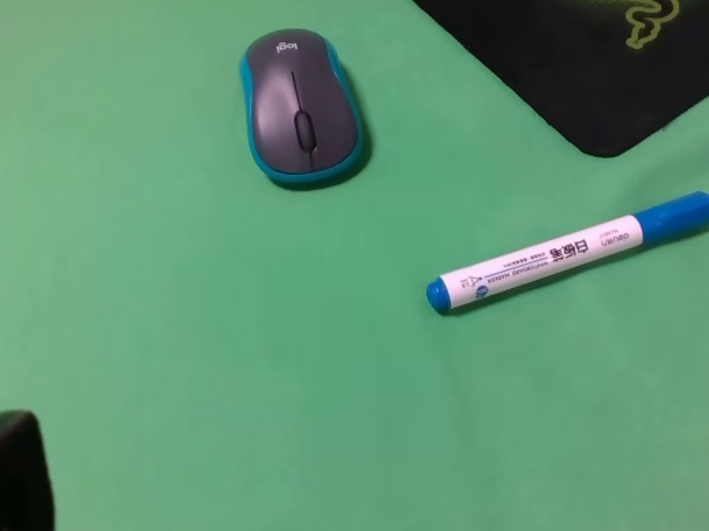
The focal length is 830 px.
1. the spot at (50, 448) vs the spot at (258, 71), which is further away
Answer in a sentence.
Comparing how far the spot at (50, 448) and the spot at (258, 71) are from the camera, the farther is the spot at (258, 71).
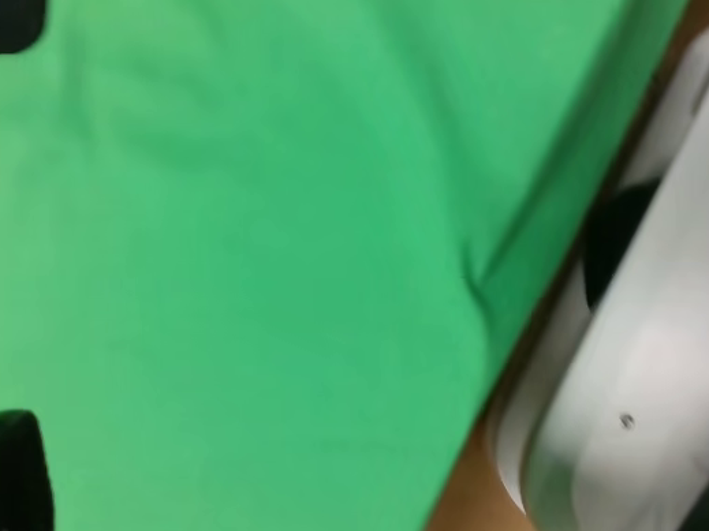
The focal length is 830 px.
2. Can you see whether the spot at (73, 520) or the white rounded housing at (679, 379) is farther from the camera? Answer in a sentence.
As for the spot at (73, 520) and the white rounded housing at (679, 379), the farther away is the white rounded housing at (679, 379).
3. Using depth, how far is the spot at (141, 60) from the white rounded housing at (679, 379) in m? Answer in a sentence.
The real-world distance between the spot at (141, 60) and the white rounded housing at (679, 379) is approximately 0.396 metres.
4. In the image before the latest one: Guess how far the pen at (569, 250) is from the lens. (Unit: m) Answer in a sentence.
The camera sees the pen at (569, 250) at a depth of 0.396 metres.
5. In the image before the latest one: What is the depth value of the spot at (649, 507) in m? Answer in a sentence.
The distance between the lens and the spot at (649, 507) is 0.350 metres.
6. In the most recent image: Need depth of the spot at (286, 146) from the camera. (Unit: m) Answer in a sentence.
The spot at (286, 146) is at a depth of 0.385 metres.
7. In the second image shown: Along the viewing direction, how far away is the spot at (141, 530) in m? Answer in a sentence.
The picture puts the spot at (141, 530) at a depth of 0.377 metres.
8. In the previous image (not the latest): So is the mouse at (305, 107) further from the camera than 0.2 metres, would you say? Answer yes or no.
yes
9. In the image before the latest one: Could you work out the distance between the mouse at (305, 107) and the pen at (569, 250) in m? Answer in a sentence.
The real-world distance between the mouse at (305, 107) and the pen at (569, 250) is approximately 0.153 metres.
